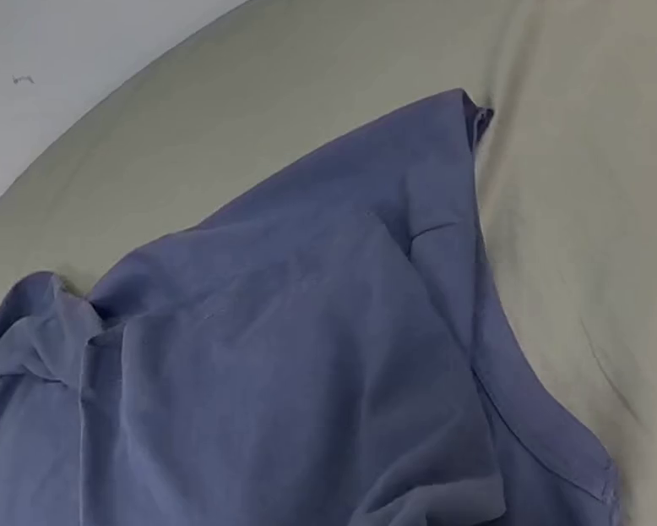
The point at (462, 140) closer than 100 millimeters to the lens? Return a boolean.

false

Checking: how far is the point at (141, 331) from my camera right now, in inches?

roughly 9.3 inches

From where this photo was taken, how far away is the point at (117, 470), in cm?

roughly 20.1 centimeters

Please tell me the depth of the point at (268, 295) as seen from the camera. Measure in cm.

roughly 21.9 centimeters

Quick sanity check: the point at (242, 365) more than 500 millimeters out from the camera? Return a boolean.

false

